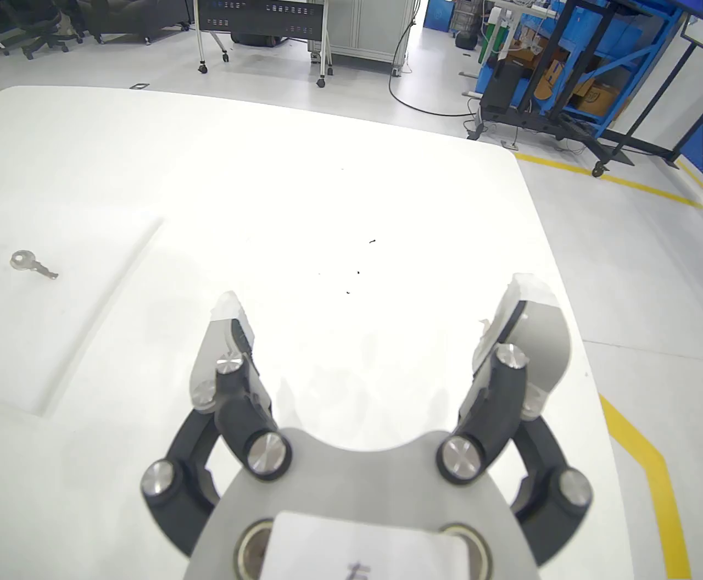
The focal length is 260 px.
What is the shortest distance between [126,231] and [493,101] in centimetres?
237.5

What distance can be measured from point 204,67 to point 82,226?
2.924m

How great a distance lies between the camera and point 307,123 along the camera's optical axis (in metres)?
0.423

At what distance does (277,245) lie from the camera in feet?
0.880

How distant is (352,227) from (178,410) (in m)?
0.225

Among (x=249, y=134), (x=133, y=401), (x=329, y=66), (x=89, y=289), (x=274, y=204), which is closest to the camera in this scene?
(x=133, y=401)

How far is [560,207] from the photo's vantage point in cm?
151.2

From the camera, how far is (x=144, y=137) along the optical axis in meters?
0.367

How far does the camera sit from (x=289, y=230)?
0.282 m

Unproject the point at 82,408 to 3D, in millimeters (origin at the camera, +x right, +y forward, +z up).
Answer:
(-190, 164, -95)

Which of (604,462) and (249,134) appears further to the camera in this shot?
(249,134)

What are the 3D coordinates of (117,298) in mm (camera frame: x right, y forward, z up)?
(-205, 215, -22)

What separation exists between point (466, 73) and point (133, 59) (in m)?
3.580

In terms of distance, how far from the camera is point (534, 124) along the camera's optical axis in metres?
1.941

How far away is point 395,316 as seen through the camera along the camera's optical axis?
23.4 centimetres

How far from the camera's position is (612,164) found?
6.297 ft

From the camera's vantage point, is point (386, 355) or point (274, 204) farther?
point (274, 204)
